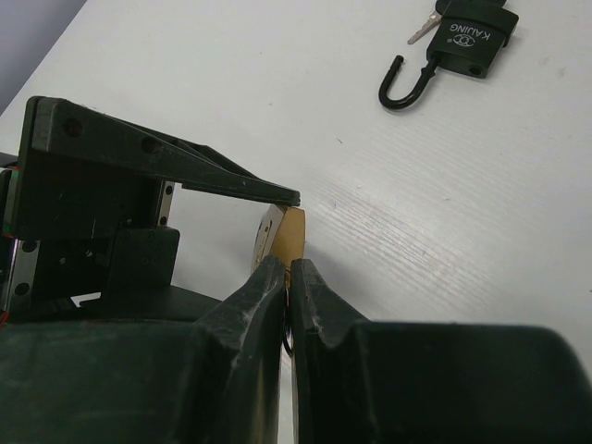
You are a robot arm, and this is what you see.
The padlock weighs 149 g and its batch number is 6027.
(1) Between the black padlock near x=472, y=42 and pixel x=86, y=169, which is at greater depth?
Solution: The black padlock near x=472, y=42
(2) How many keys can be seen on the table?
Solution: One key can be seen.
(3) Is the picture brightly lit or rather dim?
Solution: The picture is rather dim, with soft, greyish light.
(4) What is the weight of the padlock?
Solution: The padlock weighs 149 g.
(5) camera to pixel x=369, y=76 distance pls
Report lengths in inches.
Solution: About 13.5 in
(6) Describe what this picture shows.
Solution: Dark gripper parts reach over a pale surface around a small yellowish object, with an open dark padlock and a key near the top right.
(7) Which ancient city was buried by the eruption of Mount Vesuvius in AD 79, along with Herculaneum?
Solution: Pompeii was buried by that eruption.
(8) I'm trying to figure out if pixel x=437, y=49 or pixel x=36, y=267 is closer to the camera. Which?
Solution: Pixel x=36, y=267
